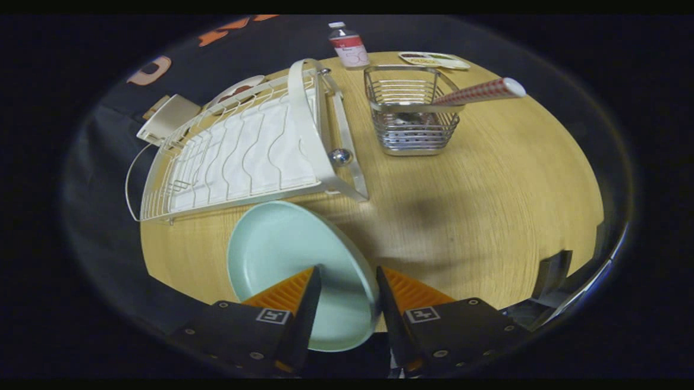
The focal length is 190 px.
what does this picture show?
a fisheye view of a gripper with orange and black fingers at a mint green plate on a wooden table, with a white dish rack, a metal wire basket and a bottle nearby.
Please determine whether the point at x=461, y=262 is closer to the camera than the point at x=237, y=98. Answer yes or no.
yes
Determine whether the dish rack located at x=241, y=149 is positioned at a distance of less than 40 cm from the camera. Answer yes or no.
yes
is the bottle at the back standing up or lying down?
standing upright
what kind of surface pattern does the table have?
light wood grain
